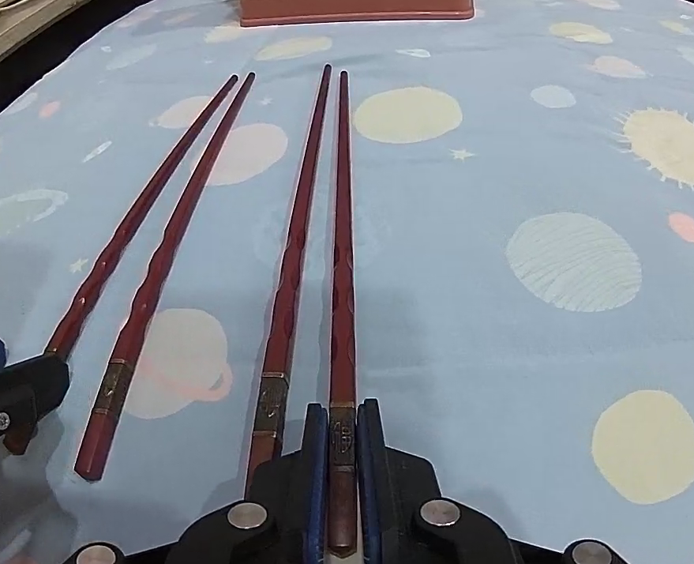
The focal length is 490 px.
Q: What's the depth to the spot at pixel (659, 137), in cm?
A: 20.0 cm.
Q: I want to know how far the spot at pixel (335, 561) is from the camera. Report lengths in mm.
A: 105 mm.
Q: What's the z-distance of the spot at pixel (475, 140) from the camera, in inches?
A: 8.2 in.
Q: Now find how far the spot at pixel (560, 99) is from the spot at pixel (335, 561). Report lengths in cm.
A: 23.2 cm.
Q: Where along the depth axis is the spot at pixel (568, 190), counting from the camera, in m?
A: 0.180 m.
